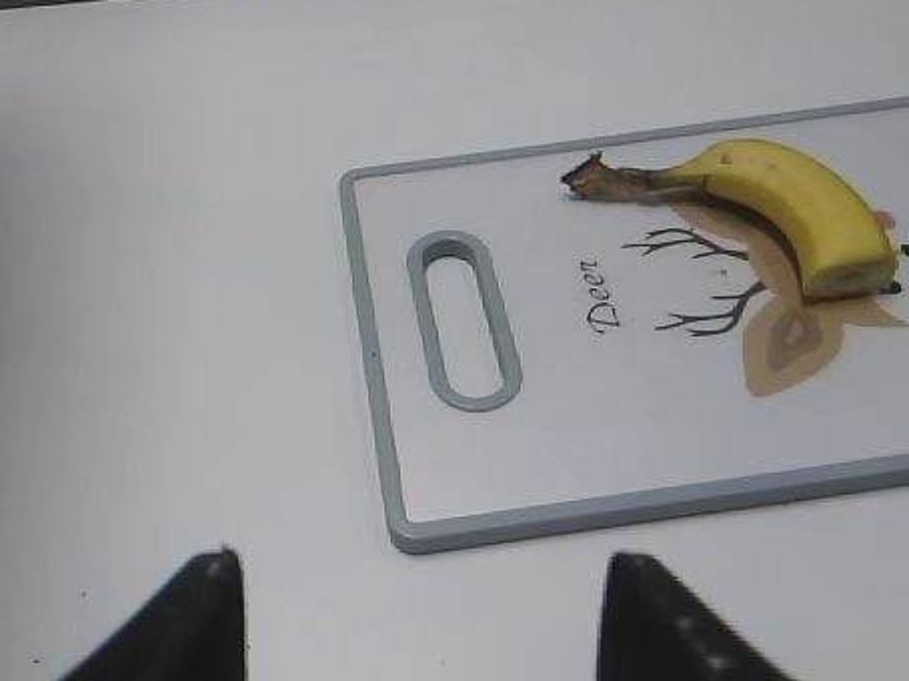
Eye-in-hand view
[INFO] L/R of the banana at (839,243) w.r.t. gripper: right
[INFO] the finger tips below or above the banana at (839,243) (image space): below
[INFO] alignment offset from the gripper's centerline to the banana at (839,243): 19 centimetres right, then 3 centimetres down
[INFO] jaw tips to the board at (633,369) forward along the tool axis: 30 centimetres
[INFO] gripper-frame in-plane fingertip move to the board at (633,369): 10 centimetres right, then 8 centimetres down
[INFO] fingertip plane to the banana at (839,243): 32 centimetres
